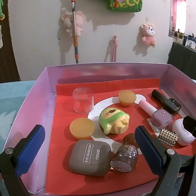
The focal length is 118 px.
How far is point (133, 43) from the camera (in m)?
1.093
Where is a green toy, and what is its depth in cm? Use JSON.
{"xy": [114, 121], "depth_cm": 15.8}
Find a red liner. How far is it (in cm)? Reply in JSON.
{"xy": [90, 179], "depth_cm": 11.4}
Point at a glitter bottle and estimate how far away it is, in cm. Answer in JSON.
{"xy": [125, 160], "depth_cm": 11.2}
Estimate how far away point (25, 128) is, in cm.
12.5
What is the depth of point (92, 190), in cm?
10.1
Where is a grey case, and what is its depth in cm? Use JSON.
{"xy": [90, 160], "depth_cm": 12.1}
